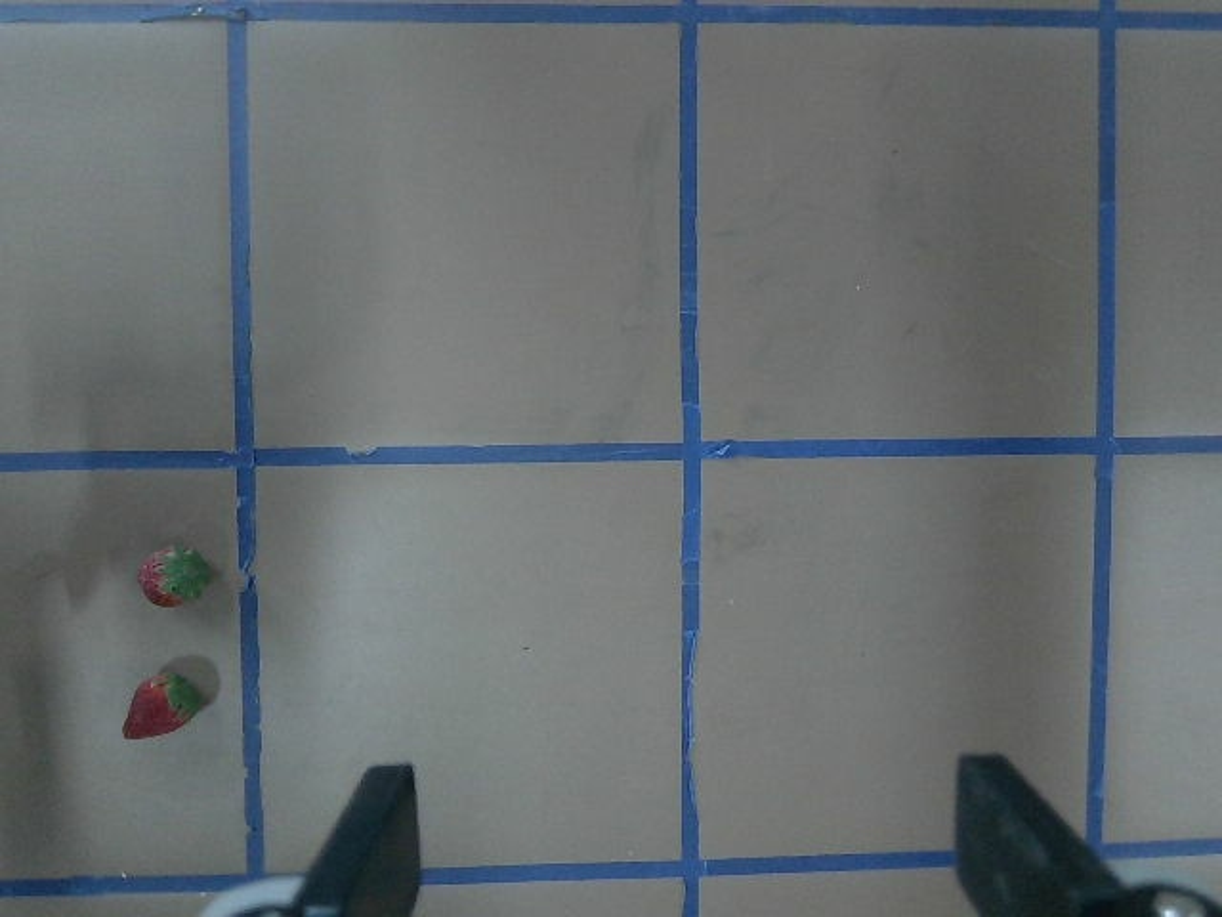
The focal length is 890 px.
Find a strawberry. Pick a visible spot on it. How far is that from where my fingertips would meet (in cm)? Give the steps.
Where the fingertips would meet: at (680, 781), depth ≈ 16.0 cm
Strawberry: at (167, 698), depth ≈ 46.8 cm
Forward = object depth - fingertip depth = 46.8 - 16.0 = 30.8 cm
Right of the fingertips ≈ -24.9 cm
Down from the fingertips ≈ 6.7 cm
Distance = √(forward² + right² + down²) = √(30.8² + (-24.9)² + 6.7²) = 40.2 cm
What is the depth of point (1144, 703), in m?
0.516
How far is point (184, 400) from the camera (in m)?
0.478
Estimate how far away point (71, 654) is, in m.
0.481
